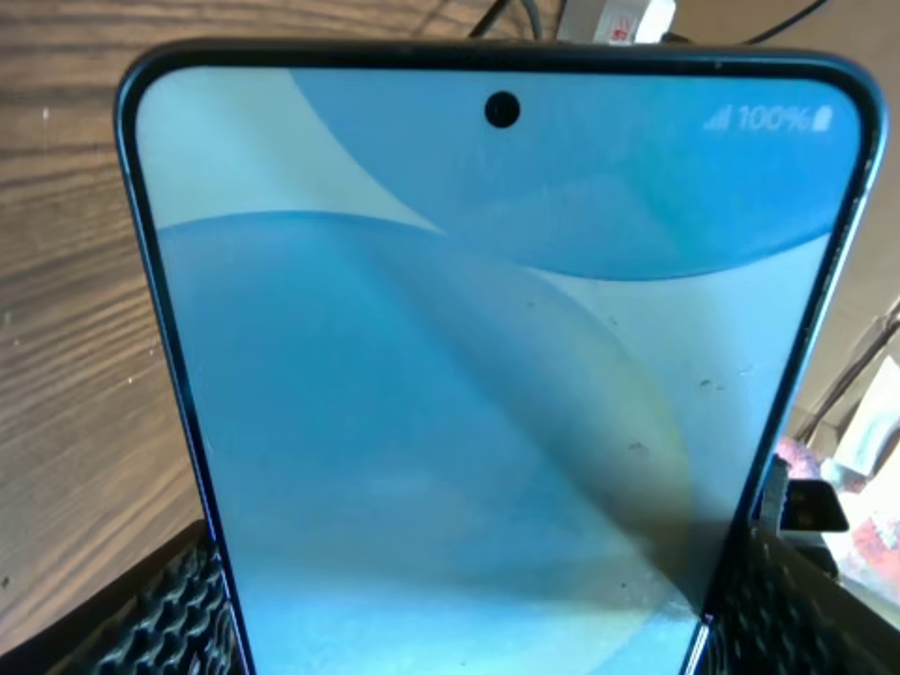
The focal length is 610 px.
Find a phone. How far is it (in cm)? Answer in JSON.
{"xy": [495, 242], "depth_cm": 6.3}
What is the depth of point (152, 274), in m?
0.065
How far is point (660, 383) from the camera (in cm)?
7.1
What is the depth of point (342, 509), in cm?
8.1
